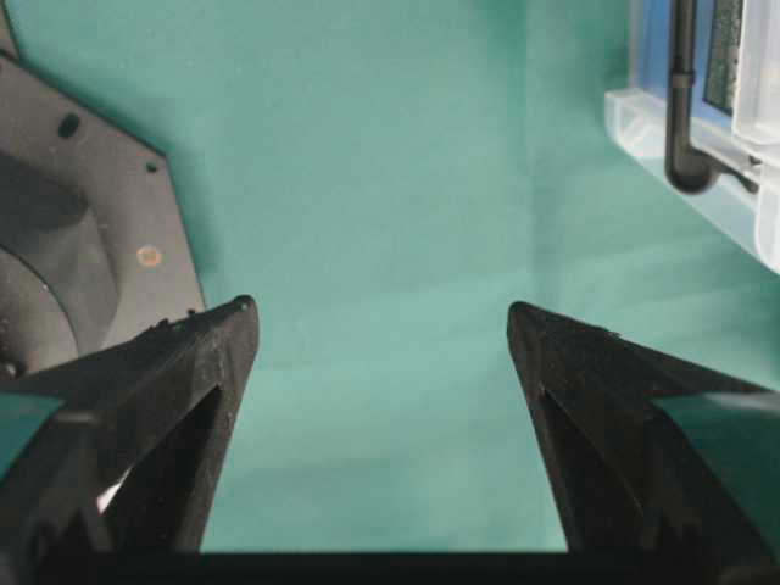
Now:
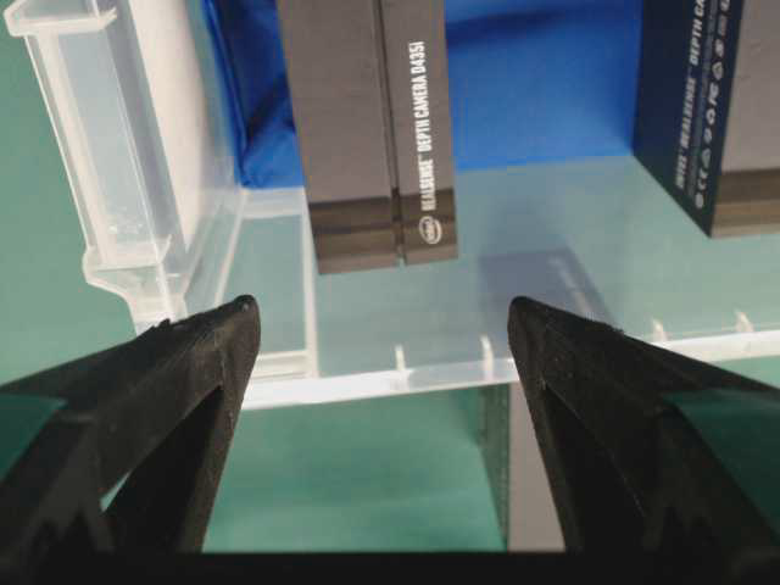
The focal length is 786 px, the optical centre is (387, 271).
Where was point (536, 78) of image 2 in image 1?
out of view
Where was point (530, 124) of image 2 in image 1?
out of view
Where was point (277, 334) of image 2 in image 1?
out of view
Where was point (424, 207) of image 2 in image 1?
out of view
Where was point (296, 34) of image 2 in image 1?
out of view
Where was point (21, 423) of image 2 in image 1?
on the gripper
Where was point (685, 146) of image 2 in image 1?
out of view
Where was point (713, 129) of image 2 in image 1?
out of view
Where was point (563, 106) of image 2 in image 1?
out of view
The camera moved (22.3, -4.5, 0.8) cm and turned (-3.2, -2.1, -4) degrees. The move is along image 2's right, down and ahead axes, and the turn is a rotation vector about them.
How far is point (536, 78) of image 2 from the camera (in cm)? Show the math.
Match in image 1: out of view, so can't triangulate
Depth ≈ 36.3 cm
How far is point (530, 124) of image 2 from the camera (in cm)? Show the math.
Match in image 1: out of view, so can't triangulate
Depth ≈ 37.3 cm
